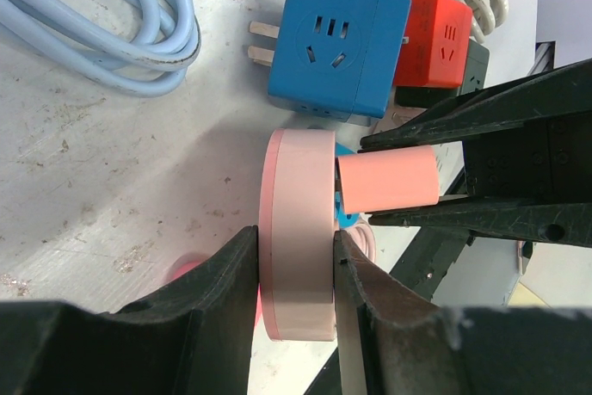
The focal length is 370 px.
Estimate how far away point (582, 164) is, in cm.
17.2
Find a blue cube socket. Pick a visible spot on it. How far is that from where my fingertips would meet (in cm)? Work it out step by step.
Where the fingertips would meet: pixel (295, 235), depth ≈ 14.9 cm
Blue cube socket: pixel (344, 20), depth ≈ 17.4 cm
Ahead = object depth - fingertip depth = 17.4 - 14.9 = 2.5 cm
Right of the fingertips ≈ 2.2 cm
Down from the fingertips ≈ -9.8 cm
Total distance = √(ahead² + right² + down²) = √(2.5² + 2.2² + (-9.8)²) = 10.4 cm
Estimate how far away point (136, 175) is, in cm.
18.1
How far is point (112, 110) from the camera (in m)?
0.17
